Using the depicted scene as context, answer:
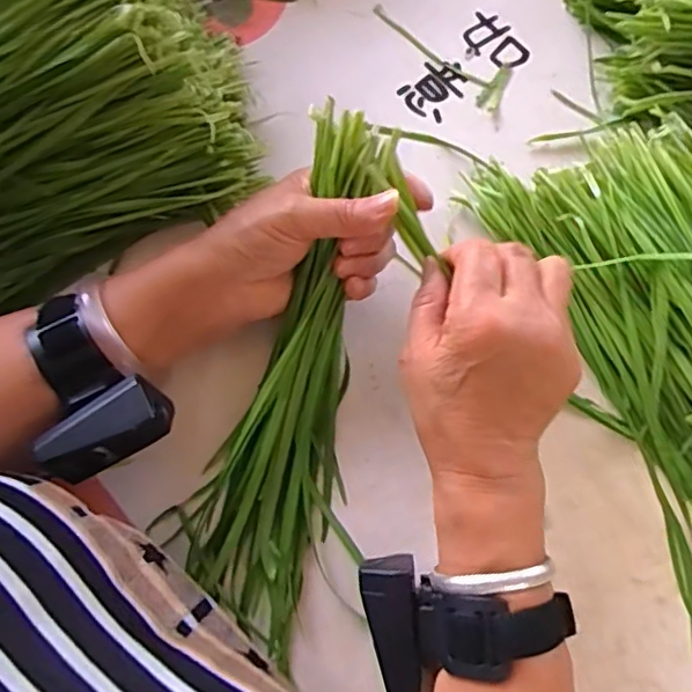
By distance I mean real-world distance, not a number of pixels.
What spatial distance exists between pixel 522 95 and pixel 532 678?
367mm

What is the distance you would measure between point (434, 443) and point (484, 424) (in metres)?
0.03

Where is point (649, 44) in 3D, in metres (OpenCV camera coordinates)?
(0.199, -0.198, 0.430)

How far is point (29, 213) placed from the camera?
0.39 meters

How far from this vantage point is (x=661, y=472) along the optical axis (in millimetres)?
392

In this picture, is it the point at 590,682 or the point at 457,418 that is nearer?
the point at 457,418

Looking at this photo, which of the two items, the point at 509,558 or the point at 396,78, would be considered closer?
the point at 509,558

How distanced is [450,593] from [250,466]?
0.14 meters

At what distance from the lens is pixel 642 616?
376mm

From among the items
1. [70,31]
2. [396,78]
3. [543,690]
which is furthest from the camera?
[396,78]

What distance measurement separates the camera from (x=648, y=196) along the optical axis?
0.40 m

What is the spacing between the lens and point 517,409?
0.32m

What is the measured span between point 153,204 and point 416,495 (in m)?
0.24

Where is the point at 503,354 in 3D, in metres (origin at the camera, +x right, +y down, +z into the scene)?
(0.073, 0.004, 0.305)

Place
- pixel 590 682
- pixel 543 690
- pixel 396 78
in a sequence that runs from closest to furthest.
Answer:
pixel 543 690 < pixel 590 682 < pixel 396 78

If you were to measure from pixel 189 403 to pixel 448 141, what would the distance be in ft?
0.81

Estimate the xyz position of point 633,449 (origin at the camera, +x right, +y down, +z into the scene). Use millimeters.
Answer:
(174, 63, 397)

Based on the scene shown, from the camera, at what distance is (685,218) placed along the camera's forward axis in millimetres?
399

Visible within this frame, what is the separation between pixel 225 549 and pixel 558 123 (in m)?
0.36

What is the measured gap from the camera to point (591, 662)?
1.218ft

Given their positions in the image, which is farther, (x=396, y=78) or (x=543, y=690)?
(x=396, y=78)

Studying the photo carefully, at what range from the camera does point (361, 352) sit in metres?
0.41

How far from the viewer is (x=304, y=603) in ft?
1.24
